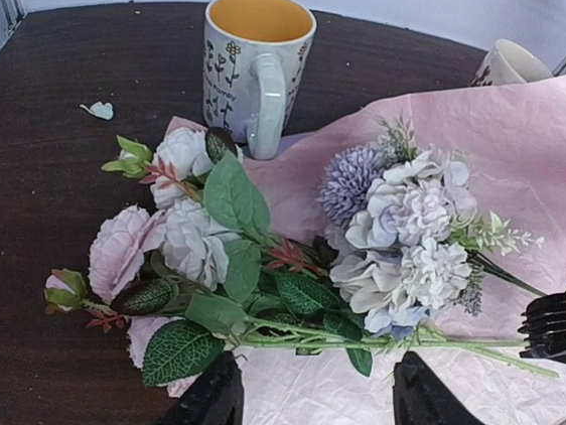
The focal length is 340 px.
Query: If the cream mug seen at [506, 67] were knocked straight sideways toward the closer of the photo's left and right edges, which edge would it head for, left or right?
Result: right
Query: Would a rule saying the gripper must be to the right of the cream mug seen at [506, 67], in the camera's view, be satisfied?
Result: no
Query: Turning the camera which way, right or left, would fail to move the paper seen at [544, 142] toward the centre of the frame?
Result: left
